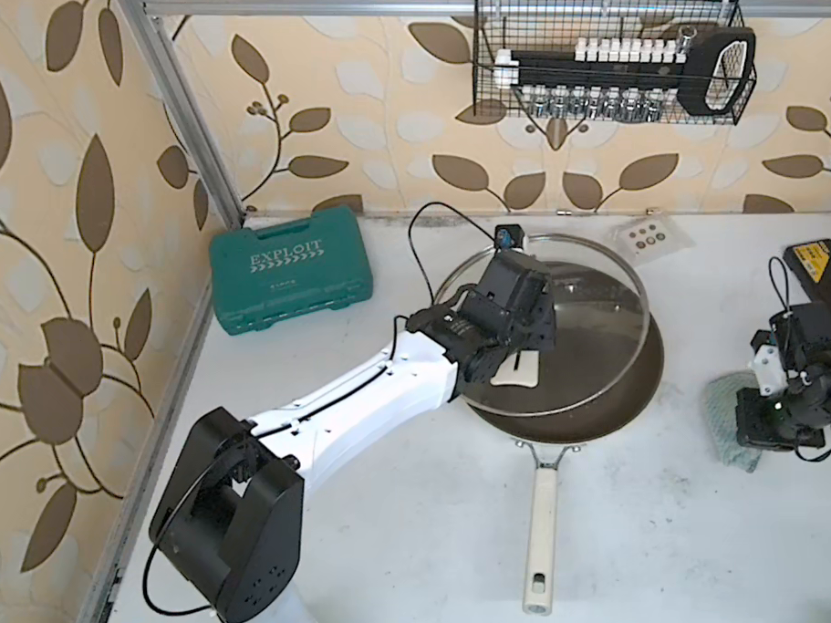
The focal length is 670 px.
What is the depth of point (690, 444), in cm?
94.6
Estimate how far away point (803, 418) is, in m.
0.728
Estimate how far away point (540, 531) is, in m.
0.766
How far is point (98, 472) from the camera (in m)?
0.881
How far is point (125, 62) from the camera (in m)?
0.938
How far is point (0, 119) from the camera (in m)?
0.726
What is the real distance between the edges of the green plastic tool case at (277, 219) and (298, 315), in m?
0.193
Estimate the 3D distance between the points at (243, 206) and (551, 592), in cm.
90.7
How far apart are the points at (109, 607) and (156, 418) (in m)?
0.283
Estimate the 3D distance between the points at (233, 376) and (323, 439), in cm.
63.9
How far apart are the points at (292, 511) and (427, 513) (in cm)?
47.2
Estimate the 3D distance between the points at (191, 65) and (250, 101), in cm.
9.8
